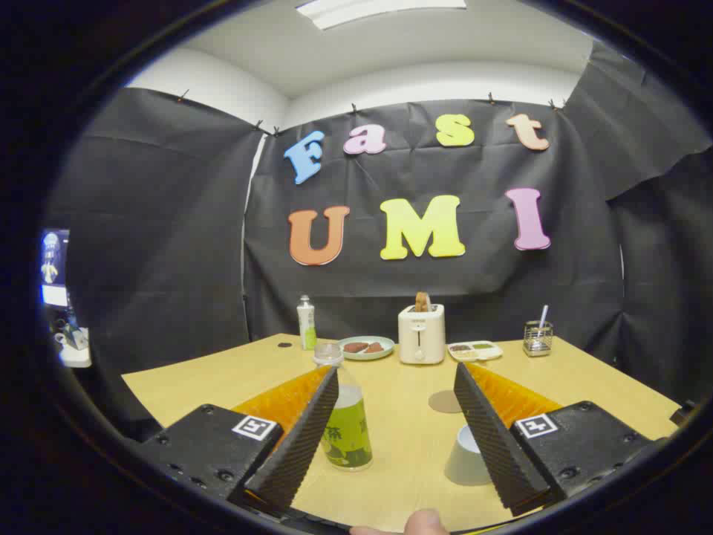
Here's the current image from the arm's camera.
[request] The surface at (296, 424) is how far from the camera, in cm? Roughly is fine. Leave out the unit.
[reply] 8
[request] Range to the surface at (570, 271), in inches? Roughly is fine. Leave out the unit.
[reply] 26
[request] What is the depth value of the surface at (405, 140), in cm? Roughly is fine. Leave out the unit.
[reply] 98
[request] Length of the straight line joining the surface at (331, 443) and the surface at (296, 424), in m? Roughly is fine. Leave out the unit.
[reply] 0.19
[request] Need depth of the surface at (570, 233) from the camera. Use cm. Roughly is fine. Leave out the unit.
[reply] 67
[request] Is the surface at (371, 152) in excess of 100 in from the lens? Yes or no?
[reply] No
